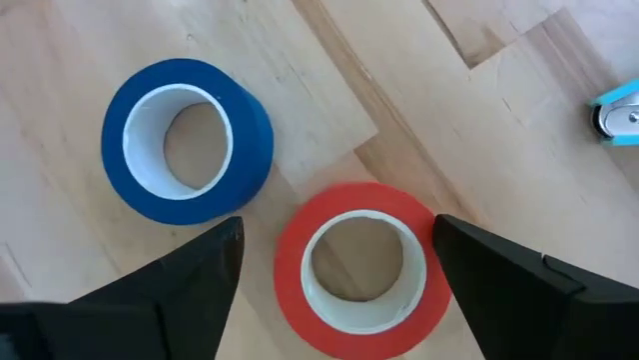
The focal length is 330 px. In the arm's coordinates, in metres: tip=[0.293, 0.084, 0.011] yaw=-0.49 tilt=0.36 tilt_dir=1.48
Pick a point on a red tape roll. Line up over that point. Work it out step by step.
Red tape roll: pixel (373, 329)
Where the gripper would land: (352, 220)
Error right in the picture ≈ 0.009 m
Error up in the picture ≈ -0.032 m
Picture right, in the arm's axes = (cos(yaw), sin(yaw)) = (cos(-0.49), sin(-0.49)) = (0.882, -0.471)
Picture up, in the arm's axes = (-sin(yaw), cos(yaw)) = (0.471, 0.882)
Move = error right · picture right + error up · picture up = 0.009 · (0.882, -0.471) + (-0.032) · (0.471, 0.882) = (-0.007, -0.032) m
Target = tip + move = (0.293, 0.084) + (-0.007, -0.032) = (0.286, 0.052) m
Distance to move = √((-0.007)² + (-0.032)²) = 0.033 m
Lined up before moving (within 0.02 m)? 0.033 ≥ 0.02, so no
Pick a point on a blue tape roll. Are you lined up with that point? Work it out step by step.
Blue tape roll: pixel (178, 83)
Where the gripper would land: (352, 220)
Error right in the picture ≈ -0.061 m
Error up in the picture ≈ 0.051 m
Picture right, in the arm's axes = (cos(yaw), sin(yaw)) = (cos(-0.49), sin(-0.49)) = (0.882, -0.471)
Picture up, in the arm's axes = (-sin(yaw), cos(yaw)) = (0.471, 0.882)
Move = error right · picture right + error up · picture up = -0.061 · (0.882, -0.471) + 0.051 · (0.471, 0.882) = (-0.030, 0.074) m
Target = tip + move = (0.293, 0.084) + (-0.030, 0.074) = (0.263, 0.158) m
Distance to move = √((-0.030)² + 0.074²) = 0.080 m
Lined up (within 0.02 m)? 0.080 ≥ 0.02, so no
